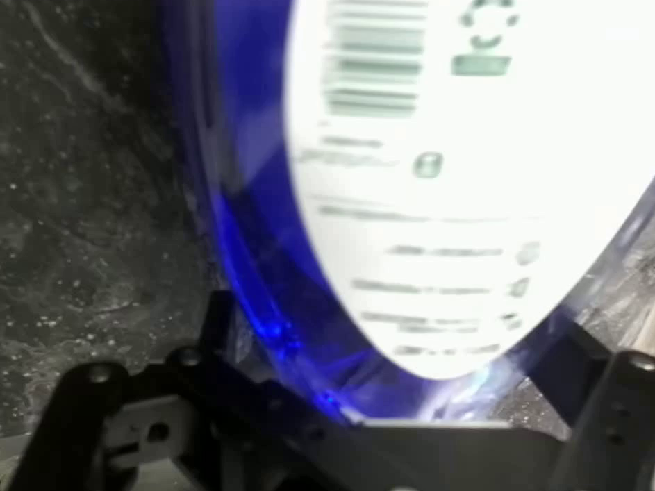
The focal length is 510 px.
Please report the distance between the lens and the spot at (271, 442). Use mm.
Depth: 83 mm.
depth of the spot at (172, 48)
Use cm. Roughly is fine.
Roughly 12 cm.
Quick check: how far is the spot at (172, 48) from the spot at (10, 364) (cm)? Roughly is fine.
That's roughly 12 cm.
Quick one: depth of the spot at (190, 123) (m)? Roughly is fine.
Roughly 0.13 m.
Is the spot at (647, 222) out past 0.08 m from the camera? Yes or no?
Yes
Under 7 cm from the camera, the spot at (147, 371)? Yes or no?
No
